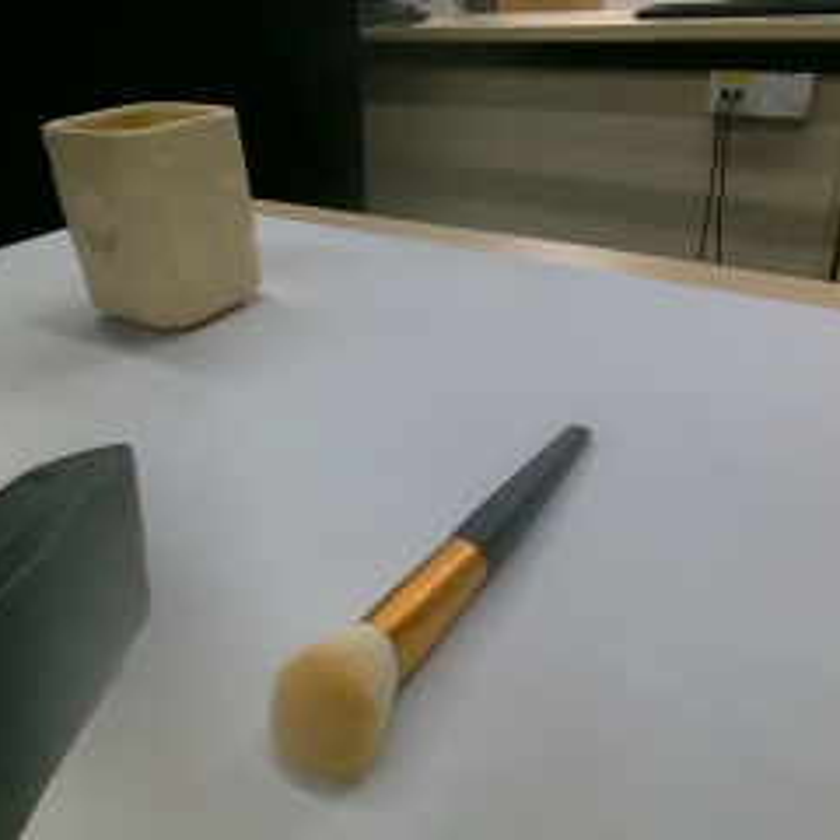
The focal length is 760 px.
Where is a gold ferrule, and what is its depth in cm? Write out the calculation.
Location: (421, 607)
Edges: (404, 579), (451, 626)
Size in the image = √((451 − 404)² + (626 − 579)²) = 66 px
Real size ≈ 1.9 cm
Distance = focal length × real size ÷ size in the image = 760 × 1.9 ÷ 66 = 21.9 cm
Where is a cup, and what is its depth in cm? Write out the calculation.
Location: (148, 159)
Edges: (71, 232), (250, 199)
Size in the image = √((250 − 71)² + (232 − 199)²) = 182 px
Real size ≈ 9.7 cm
Distance = focal length × real size ÷ size in the image = 760 × 9.7 ÷ 182 = 40.5 cm
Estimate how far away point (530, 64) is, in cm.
139.1
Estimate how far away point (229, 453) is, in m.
0.311
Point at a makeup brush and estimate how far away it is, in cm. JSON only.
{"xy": [337, 680], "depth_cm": 17.9}
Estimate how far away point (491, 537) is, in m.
0.239
